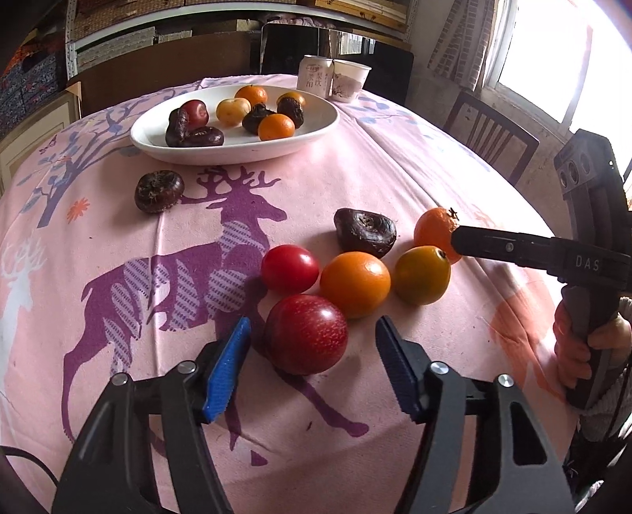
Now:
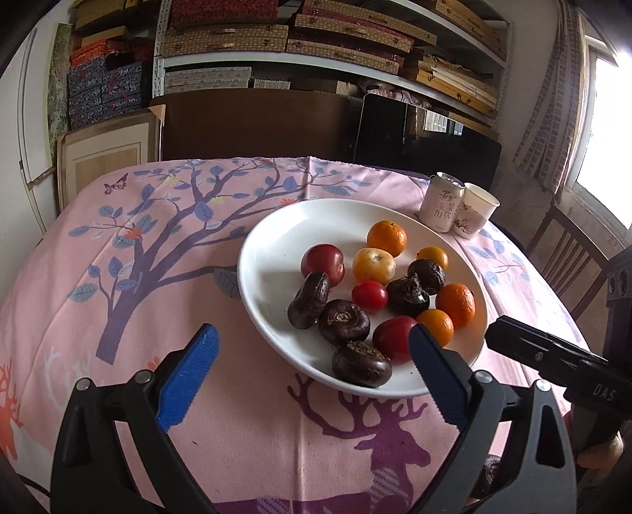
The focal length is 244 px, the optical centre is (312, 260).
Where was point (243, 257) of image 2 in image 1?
[135, 124]
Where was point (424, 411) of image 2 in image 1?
[277, 182]
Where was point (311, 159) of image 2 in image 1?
[205, 79]
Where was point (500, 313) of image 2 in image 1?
[373, 137]
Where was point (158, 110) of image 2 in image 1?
[74, 88]
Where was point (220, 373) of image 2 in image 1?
[115, 191]
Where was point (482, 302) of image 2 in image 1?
[334, 115]
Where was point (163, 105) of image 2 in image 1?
[78, 82]
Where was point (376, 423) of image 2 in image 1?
[227, 191]
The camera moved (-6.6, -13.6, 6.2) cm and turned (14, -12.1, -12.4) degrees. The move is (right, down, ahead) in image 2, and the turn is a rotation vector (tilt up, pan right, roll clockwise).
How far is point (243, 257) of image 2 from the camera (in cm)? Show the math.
Match in image 1: (135, 124)
Lens distortion: too large to triangulate
Depth by eye ≈ 20.4 cm
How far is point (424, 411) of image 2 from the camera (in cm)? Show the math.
Match in image 1: (277, 182)
Lens distortion: too large to triangulate
Depth by eye ≈ 15.2 cm
